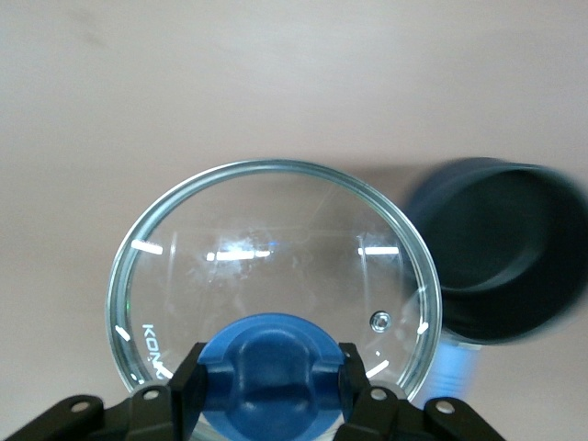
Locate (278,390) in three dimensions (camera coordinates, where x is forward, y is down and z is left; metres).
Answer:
(0.136, 0.064, 0.007)

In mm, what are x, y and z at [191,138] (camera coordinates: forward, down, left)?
(375, -91, 111)

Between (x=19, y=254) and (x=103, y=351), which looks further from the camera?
(x=103, y=351)

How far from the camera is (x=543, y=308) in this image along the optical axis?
335mm

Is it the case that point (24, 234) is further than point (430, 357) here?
Yes

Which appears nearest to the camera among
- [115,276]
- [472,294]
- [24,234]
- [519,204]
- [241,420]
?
[241,420]

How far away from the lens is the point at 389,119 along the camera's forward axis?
1.160 ft

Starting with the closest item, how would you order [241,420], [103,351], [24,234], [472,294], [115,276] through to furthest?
[241,420], [115,276], [472,294], [24,234], [103,351]

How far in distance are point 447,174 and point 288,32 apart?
0.203m

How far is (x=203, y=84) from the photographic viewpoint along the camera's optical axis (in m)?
0.356

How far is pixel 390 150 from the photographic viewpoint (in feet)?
1.190

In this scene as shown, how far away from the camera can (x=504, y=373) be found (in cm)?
43.7

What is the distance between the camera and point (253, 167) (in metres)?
0.177

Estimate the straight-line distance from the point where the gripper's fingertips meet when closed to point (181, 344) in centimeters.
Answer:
6.6

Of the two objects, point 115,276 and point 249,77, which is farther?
point 249,77

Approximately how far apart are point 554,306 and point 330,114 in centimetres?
28.1

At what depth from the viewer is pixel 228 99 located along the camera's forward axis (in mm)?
359

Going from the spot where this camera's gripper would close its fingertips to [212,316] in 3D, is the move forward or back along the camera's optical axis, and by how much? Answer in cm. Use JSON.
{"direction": "forward", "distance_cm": 4.6}

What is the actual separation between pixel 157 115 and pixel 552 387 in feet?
1.851

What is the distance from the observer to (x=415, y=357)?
0.635ft

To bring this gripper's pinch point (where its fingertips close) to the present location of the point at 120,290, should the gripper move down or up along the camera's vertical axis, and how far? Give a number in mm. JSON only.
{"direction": "up", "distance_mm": 28}

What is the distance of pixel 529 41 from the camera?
1.056 feet

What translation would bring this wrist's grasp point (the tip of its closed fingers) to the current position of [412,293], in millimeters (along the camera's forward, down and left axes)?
(31, -24, -74)

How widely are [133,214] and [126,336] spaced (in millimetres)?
252

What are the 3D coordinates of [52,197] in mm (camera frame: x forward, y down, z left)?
(409, -32, 283)

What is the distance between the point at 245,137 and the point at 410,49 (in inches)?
7.08

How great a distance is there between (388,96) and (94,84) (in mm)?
300
